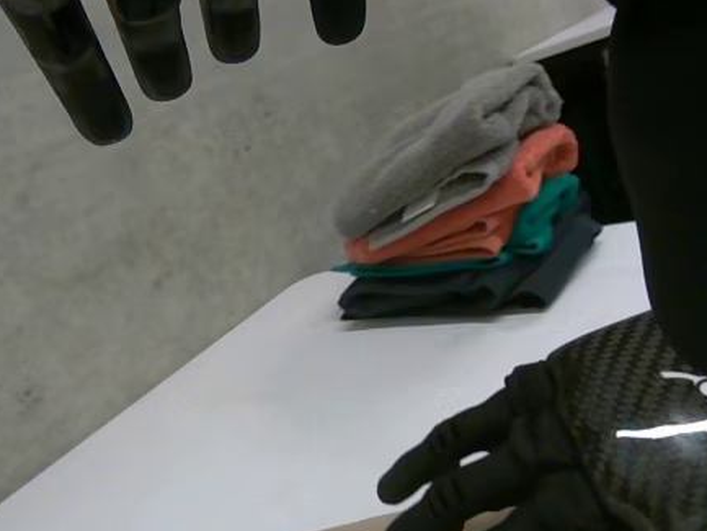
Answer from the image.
**Question:** Please tell me the depth of the surface at (183, 476) as seen from the camera. (in cm)
**Answer:** 53

**Question:** Estimate depth: the surface at (482, 249). (in cm)
**Answer:** 58

**Question:** Is it the case that the surface at (531, 38) is closer to the camera than the surface at (546, 273)? True or false?
**Answer:** false

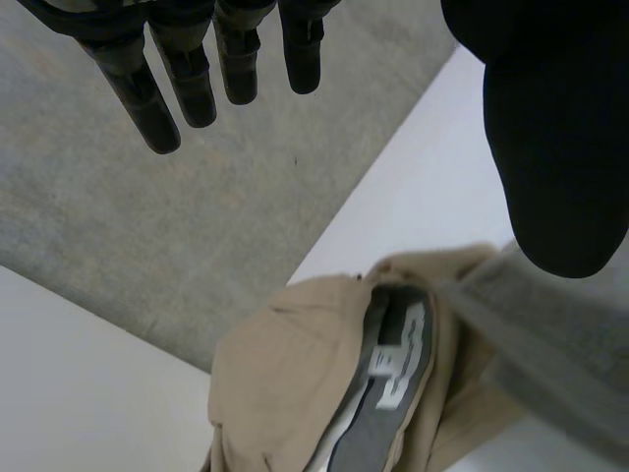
**Question:** Please tell me the depth of the beige garment at (286, 374) as seen from the camera. (in cm)
**Answer:** 28

**Question:** Estimate depth: the surface at (12, 251). (in cm)
**Answer:** 53

**Question:** Is it the case that the surface at (320, 334) is closer to the camera than the surface at (331, 88)? True or false?
**Answer:** true

